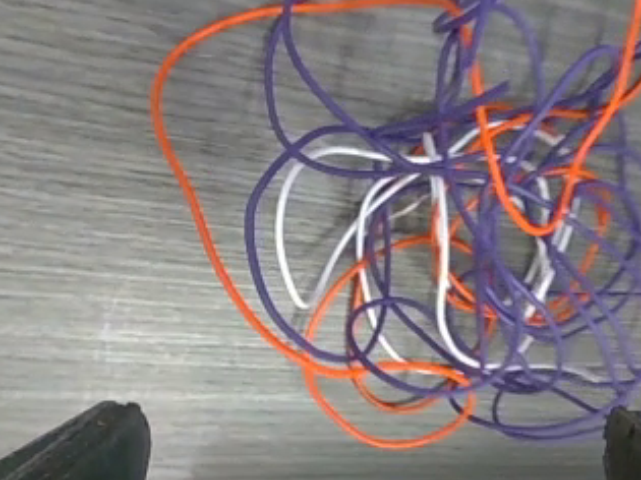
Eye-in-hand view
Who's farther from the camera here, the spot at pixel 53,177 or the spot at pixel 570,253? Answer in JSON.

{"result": "spot at pixel 570,253"}

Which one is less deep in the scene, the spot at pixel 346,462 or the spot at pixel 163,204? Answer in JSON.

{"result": "spot at pixel 163,204"}

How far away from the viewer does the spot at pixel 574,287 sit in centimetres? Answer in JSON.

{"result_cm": 25.4}

